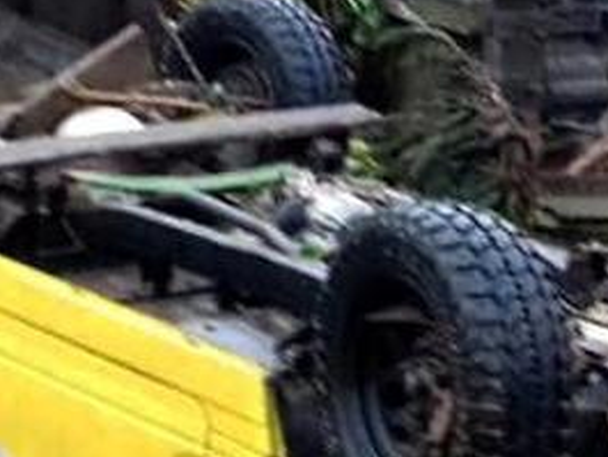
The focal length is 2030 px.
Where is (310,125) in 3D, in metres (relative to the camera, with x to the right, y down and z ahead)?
(0.02, -0.28, 5.59)

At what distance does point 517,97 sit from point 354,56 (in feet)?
4.83

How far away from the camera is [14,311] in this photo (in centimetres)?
500

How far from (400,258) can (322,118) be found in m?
1.71

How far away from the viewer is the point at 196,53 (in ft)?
21.3

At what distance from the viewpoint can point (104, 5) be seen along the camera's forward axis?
54.9ft

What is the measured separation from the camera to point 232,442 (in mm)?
4358

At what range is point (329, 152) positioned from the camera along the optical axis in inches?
225

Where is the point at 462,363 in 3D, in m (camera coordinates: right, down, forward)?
(0.30, 0.26, 3.81)

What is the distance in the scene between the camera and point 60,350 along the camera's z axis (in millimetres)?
4831

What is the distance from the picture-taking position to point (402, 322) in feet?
13.3

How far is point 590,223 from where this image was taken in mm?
9122

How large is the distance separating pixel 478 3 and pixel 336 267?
7.65 m

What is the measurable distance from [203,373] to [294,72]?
69.0 inches

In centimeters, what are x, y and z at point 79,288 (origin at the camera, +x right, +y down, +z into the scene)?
(-54, 15, 497)

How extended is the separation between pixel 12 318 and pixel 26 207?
538 mm

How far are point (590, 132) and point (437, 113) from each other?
92 centimetres

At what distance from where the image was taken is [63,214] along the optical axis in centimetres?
546
